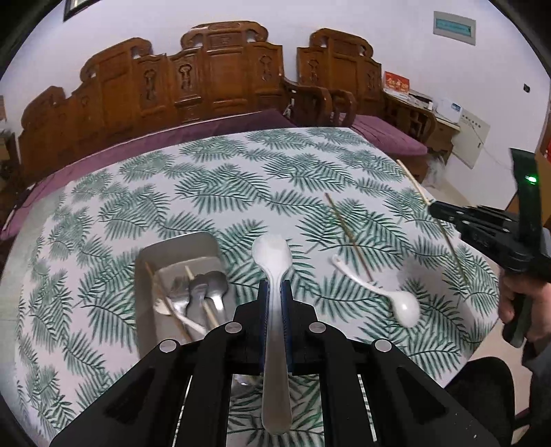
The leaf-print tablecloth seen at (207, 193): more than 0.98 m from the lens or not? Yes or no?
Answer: No
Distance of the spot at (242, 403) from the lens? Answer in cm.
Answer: Roughly 18.0 cm
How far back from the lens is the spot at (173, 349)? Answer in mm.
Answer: Roughly 65 mm
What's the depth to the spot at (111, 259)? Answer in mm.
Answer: Roughly 298 mm
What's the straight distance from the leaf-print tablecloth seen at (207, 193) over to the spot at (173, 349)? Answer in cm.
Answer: Roughly 39.3 cm
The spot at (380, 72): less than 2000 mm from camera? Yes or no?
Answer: Yes
